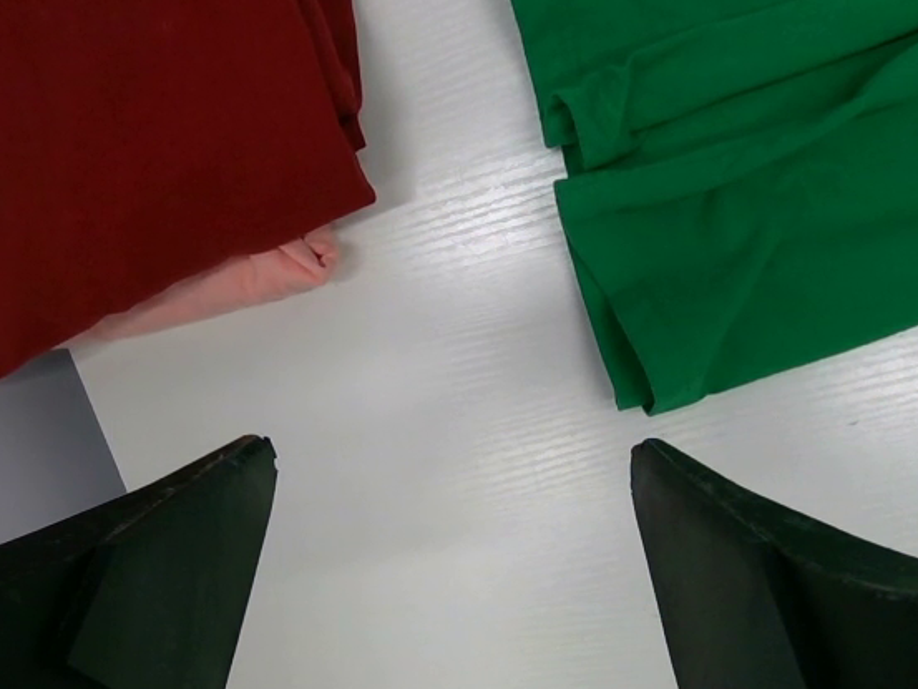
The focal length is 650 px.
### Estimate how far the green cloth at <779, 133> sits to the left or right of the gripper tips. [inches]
Close to 4.5 in to the right.

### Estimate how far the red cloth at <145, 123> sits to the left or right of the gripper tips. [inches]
Close to 4.5 in to the left.

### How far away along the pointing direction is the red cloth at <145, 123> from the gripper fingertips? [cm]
Estimated 13.8 cm.

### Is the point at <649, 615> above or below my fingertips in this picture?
The point at <649, 615> appears below the fingertips in the picture.

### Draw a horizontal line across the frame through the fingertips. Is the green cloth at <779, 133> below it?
No.

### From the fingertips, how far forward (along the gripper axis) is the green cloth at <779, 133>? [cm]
13.1 cm ahead.

